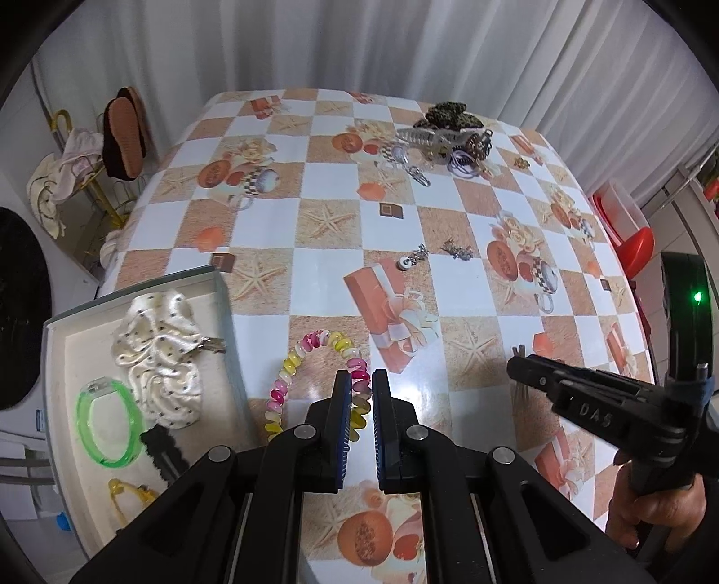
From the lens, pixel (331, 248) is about twenty-five centimetres away.
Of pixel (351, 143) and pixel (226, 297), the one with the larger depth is pixel (351, 143).
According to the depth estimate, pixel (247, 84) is forty-eight centimetres from the camera.
